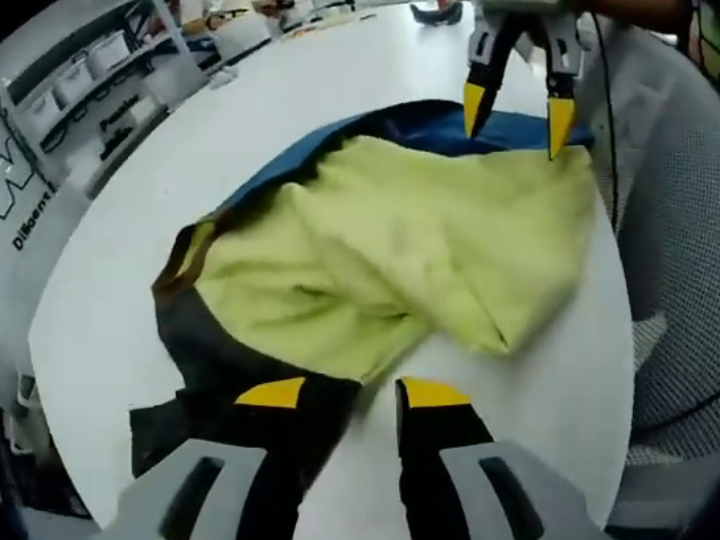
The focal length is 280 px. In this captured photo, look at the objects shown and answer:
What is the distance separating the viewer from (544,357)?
0.13 meters

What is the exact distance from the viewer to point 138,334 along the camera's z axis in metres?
0.22

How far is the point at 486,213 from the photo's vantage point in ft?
0.62

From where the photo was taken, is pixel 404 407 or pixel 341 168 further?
pixel 341 168

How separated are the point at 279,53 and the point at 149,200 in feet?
2.71

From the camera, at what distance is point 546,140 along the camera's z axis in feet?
0.70

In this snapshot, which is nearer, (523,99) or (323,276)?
(323,276)

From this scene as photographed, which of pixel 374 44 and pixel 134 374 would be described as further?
pixel 374 44

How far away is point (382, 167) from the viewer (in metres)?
0.24

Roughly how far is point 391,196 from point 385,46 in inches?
21.39

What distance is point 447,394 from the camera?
94 millimetres

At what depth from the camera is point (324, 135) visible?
256 millimetres

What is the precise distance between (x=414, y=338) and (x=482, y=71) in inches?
8.43

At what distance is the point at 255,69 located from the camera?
726mm

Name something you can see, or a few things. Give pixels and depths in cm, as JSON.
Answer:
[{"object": "dark grey cloth", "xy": [206, 337], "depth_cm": 18.0}, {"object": "blue template", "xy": [305, 152], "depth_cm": 25.1}, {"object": "yellow-green garment", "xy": [411, 251], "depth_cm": 18.4}, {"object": "white table", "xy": [147, 270], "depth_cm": 27.0}]

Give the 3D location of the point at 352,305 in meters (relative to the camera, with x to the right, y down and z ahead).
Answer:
(-0.005, 0.023, 0.179)

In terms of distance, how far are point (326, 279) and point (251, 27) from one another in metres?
1.68

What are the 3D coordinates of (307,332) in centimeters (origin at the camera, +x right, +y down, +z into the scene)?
(-3.4, 4.0, 17.6)
